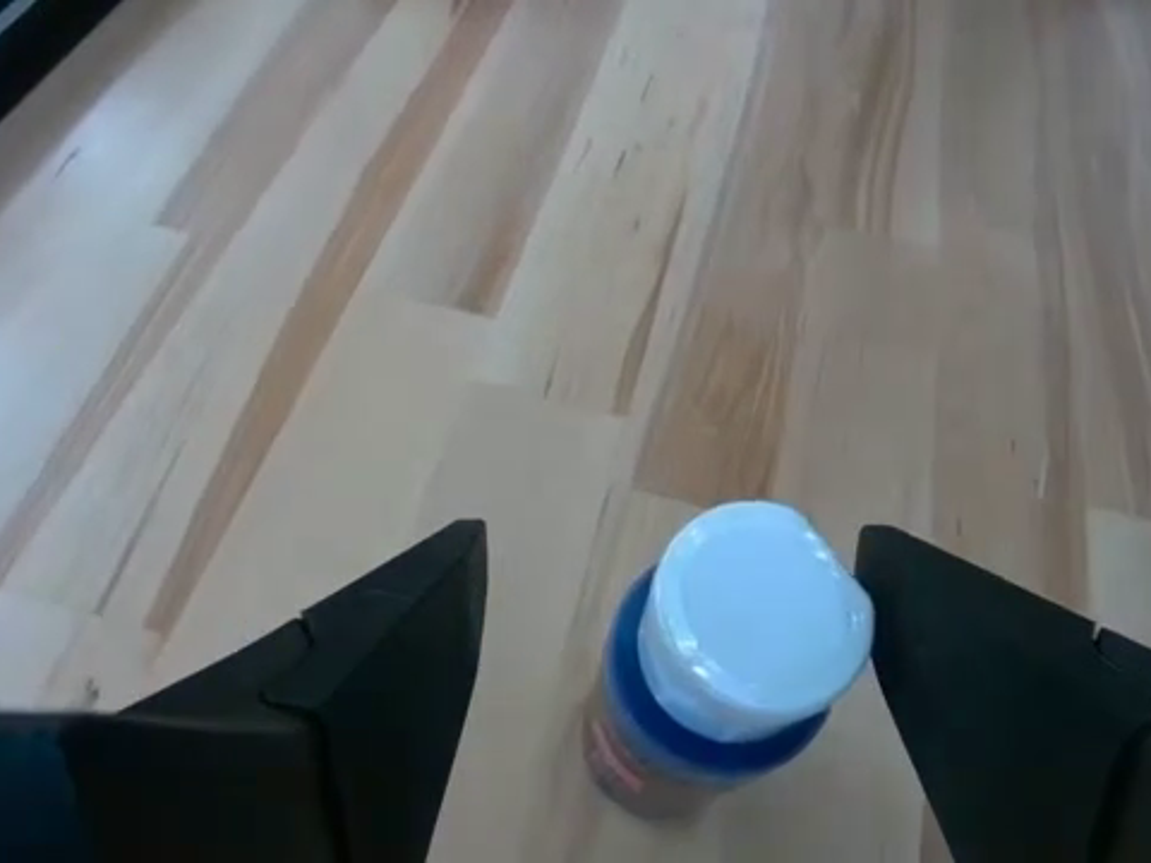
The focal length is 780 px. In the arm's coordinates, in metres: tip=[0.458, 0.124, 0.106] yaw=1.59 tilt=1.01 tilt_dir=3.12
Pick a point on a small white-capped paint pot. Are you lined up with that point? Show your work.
Small white-capped paint pot: pixel (742, 624)
Where the gripper would land if lowered straight down: (678, 573)
Error right in the image ≈ 0.005 m
Error up in the image ≈ -0.013 m
Image right, in the arm's axes = (cos(yaw), sin(yaw)) = (cos(1.59), sin(1.59)) = (-0.019, 1.000)
Image up, in the arm's axes = (-sin(yaw), cos(yaw)) = (-1.000, -0.019)
Move = error right × image right + error up × image up = 0.005 × (-0.019, 1.000) + (-0.013) × (-1.000, -0.019) = (0.013, 0.005) m
New position = tip + move = (0.458, 0.124) + (0.013, 0.005) = (0.471, 0.129) m
Length of the move = √(0.013² + 0.005²) = 0.014 m
Lined up (within 0.02 m)? 0.014 < 0.02, so yes
